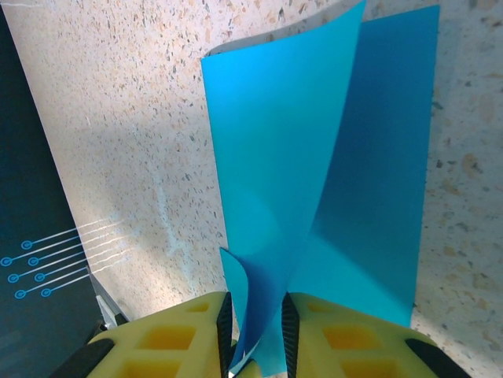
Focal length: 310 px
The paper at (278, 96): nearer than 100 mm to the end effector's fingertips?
yes
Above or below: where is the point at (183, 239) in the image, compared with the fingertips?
above
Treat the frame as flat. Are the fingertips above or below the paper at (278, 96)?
below
